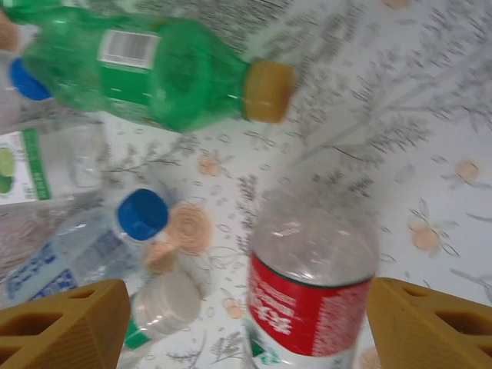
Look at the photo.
Compared with the red label near column 315, row 292, does the orange cap near column 268, row 91 have more room between it and the photo's bottom edge?
A. yes B. no

A. yes

If the robot collected items in top-down order as shown in the photo, which of the red label near column 315, row 292 or the orange cap near column 268, row 91 would be collected later?
A. the red label B. the orange cap

A. the red label

